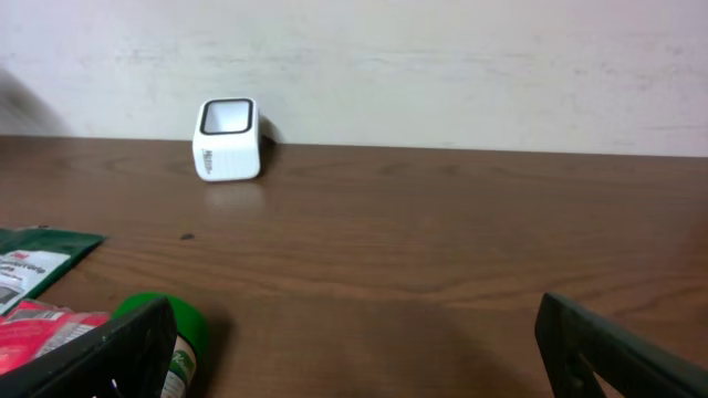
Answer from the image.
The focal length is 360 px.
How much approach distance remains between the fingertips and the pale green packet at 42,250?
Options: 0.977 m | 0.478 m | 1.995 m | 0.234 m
0.234 m
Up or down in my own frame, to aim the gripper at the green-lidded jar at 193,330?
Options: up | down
down
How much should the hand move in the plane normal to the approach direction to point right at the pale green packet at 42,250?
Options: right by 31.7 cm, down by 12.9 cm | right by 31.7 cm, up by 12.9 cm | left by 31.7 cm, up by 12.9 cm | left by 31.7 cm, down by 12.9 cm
left by 31.7 cm, down by 12.9 cm
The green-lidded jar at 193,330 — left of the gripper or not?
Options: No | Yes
Yes
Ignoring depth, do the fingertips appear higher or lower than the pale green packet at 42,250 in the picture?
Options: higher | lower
lower
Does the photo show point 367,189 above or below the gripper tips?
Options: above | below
above
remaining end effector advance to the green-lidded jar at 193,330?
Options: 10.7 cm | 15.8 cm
10.7 cm
